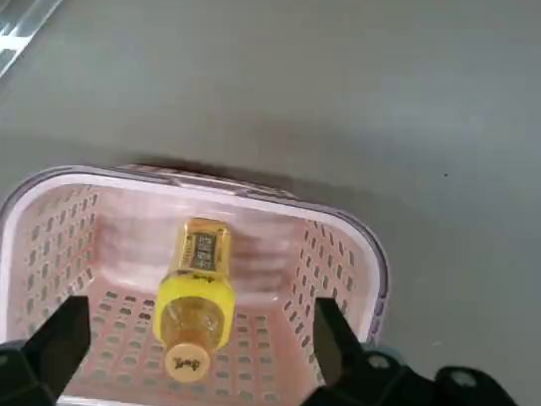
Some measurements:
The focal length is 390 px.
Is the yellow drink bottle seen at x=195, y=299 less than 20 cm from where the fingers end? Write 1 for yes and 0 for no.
1
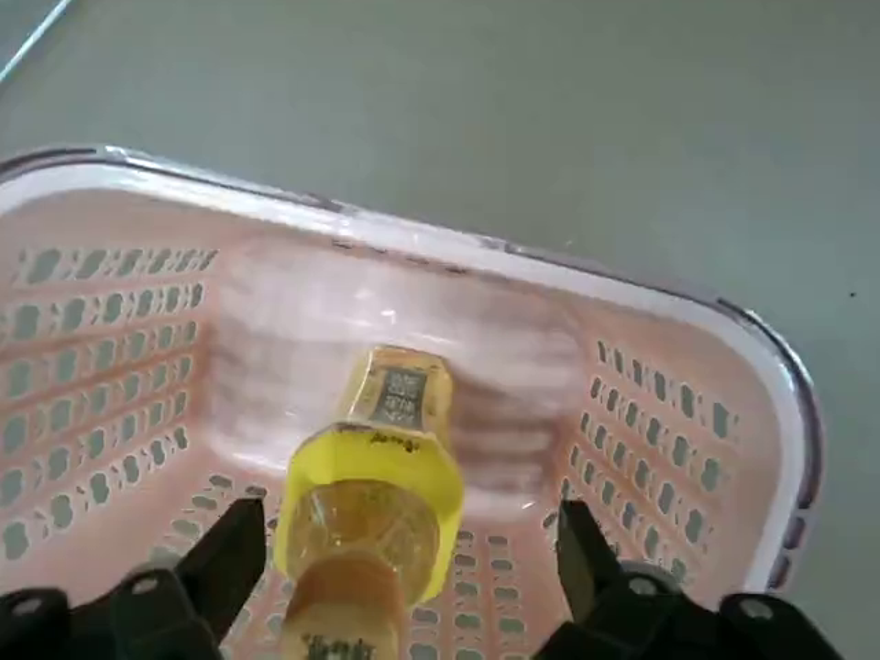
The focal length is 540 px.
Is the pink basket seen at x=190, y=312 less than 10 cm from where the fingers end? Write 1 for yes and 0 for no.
0
